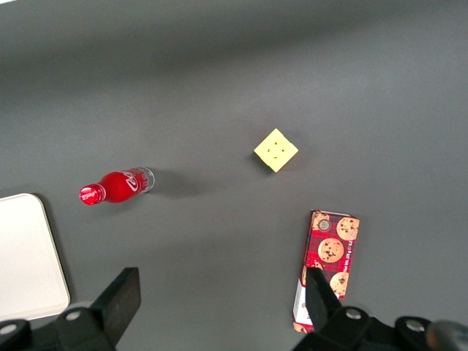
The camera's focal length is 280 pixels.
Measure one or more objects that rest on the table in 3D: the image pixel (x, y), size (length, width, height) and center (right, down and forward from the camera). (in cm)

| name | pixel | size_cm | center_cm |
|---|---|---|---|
| red bottle | [120, 186] | [4.7, 4.5, 18.6] | [-18.4, 1.5, 48.0] |

